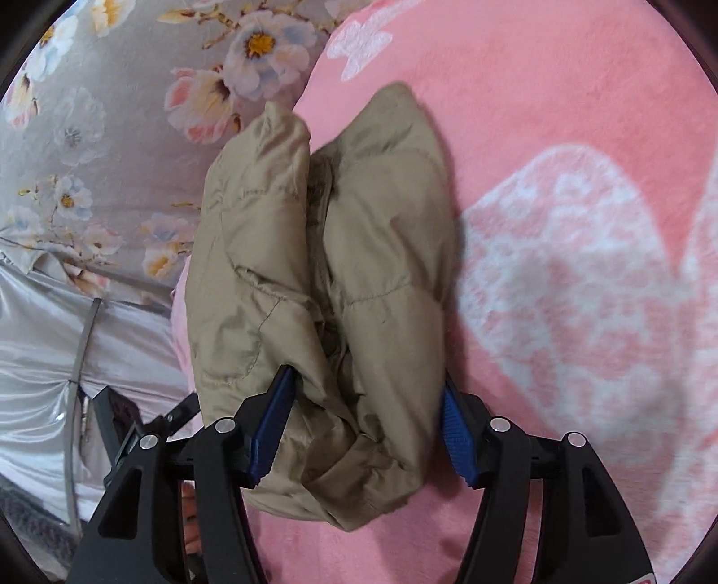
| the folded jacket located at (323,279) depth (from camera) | 131 millimetres |
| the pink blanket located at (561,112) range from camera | 85 millimetres |
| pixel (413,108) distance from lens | 148 millimetres |
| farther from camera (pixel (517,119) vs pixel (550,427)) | pixel (517,119) |
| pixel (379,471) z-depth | 106 millimetres |
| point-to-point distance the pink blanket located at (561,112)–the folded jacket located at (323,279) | 149 millimetres |
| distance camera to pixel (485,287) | 114 millimetres |
